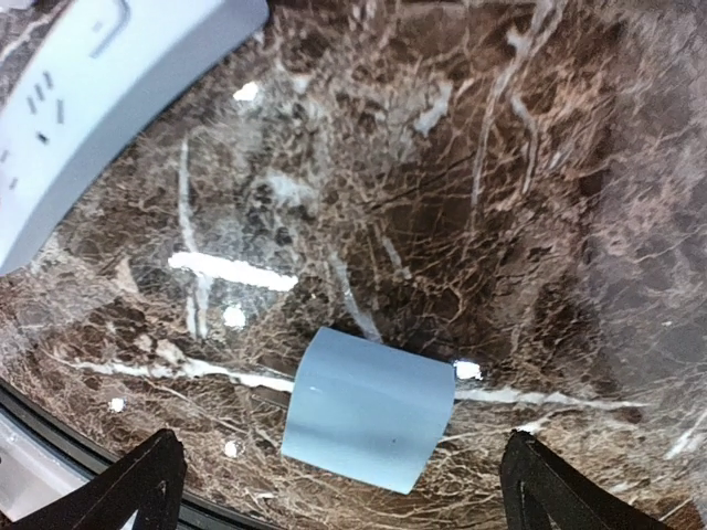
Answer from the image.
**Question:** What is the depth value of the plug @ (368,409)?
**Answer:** 94 mm

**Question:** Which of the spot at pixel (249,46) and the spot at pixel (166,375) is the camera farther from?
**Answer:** the spot at pixel (166,375)

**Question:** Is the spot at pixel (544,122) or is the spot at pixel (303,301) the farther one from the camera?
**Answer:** the spot at pixel (303,301)

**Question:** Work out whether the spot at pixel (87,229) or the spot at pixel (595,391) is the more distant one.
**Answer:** the spot at pixel (87,229)

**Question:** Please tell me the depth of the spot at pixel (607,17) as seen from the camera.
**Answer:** 71 mm

